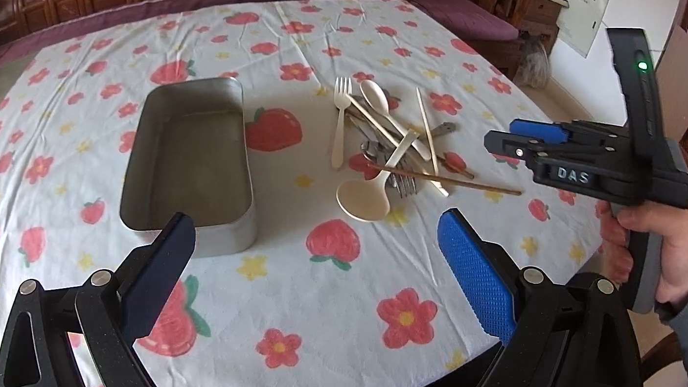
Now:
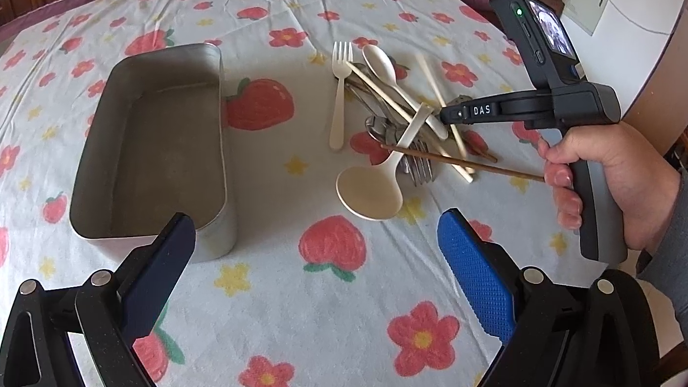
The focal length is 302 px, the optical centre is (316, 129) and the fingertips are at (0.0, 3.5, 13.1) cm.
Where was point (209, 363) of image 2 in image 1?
[232, 335]
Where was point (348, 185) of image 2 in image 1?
[346, 194]
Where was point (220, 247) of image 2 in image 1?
[244, 241]
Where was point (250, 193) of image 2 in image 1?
[267, 200]
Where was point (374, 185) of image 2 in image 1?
[367, 194]
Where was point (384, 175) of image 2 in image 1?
[376, 187]
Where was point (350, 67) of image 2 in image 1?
[349, 99]
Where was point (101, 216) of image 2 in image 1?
[141, 216]
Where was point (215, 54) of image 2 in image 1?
[236, 87]
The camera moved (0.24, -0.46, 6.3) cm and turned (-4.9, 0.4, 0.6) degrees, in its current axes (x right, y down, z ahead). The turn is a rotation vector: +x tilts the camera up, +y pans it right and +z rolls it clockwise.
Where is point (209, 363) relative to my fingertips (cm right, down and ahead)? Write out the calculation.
In image 1: (232, 335)
Lens distortion: too large to triangulate
Depth by eye ≈ 14.3 cm
Right of the camera ≈ -7.0 cm
Down from the camera ≈ 15.3 cm
Offset = (right, down, depth) - fingertips = (-7.0, 15.3, 14.3) - (0.0, 3.5, 13.1) = (-7.0, 11.8, 1.2) cm
Is that point where the fingertips would close? no
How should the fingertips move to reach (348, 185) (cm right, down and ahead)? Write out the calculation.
In image 1: (346, 194)
Lens distortion: too large to triangulate
Depth by eye ≈ 23.1 cm
Right of the camera = (x - centre x) × depth / focal length = (348 - 316) × 23.1 / 302 = 2.4 cm
Down from the camera = (y - centre y) × depth / focal length = (185 - 129) × 23.1 / 302 = 4.3 cm
Offset = (right, down, depth) - fingertips = (2.4, 4.3, 23.1) - (0.0, 3.5, 13.1) = (2.4, 0.8, 10.0) cm
Is that point where the fingertips would close? no
